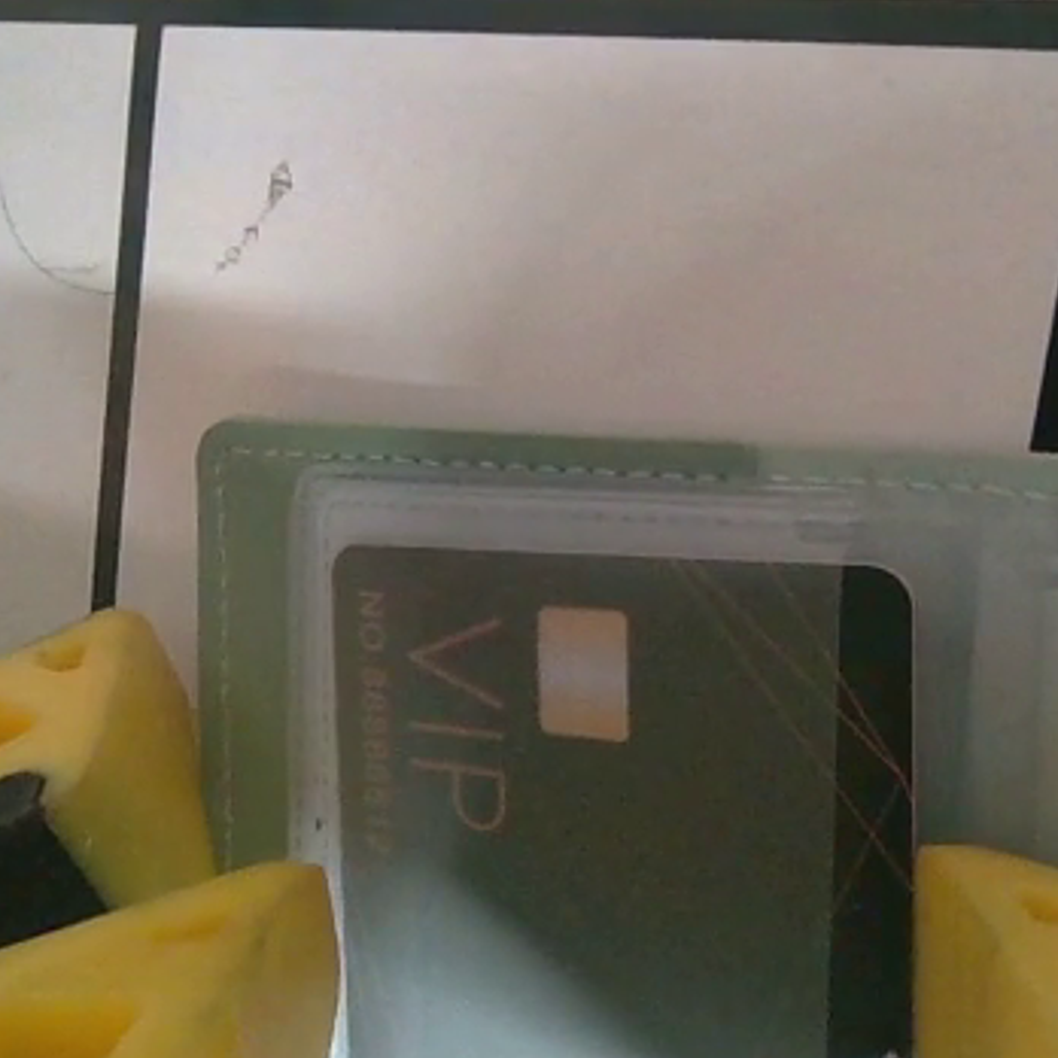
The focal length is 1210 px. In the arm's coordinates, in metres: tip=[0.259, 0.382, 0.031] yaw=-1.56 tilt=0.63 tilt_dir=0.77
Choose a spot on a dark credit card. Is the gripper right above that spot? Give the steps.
Dark credit card: at (621, 770)
Going straight down, the gripper lands at: (664, 882)
Offset right in the image ≈ -0.003 m
Offset up in the image ≈ 0.009 m
Image right, in the arm's axes = (cos(yaw), sin(yaw)) = (cos(-1.56), sin(-1.56)) = (0.011, -1.000)
Image up, in the arm's axes = (-sin(yaw), cos(yaw)) = (1.000, 0.011)
Move = offset right * image right + offset up * image up = -0.003 * (0.011, -1.000) + 0.009 * (1.000, 0.011) = (0.009, 0.003) m
New position = tip + move = (0.259, 0.382) + (0.009, 0.003) = (0.268, 0.385) m
Length of the move = sqrt(0.009^2 + 0.003^2) = 0.009 m
Lined up (within 0.02 m)? 0.009 < 0.02, so yes
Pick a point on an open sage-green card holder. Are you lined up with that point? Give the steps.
Open sage-green card holder: at (530, 475)
Going straight down, the gripper lands at: (664, 882)
Offset right in the image ≈ -0.014 m
Offset up in the image ≈ 0.034 m
Image right, in the arm's axes = (cos(yaw), sin(yaw)) = (cos(-1.56), sin(-1.56)) = (0.011, -1.000)
Image up, in the arm's axes = (-sin(yaw), cos(yaw)) = (1.000, 0.011)
Move = offset right * image right + offset up * image up = -0.014 * (0.011, -1.000) + 0.034 * (1.000, 0.011) = (0.034, 0.014) m
New position = tip + move = (0.259, 0.382) + (0.034, 0.014) = (0.293, 0.396) m
Length of the move = sqrt(0.034^2 + 0.014^2) = 0.037 m
Lined up (within 0.02 m)? 0.037 >= 0.02, so no
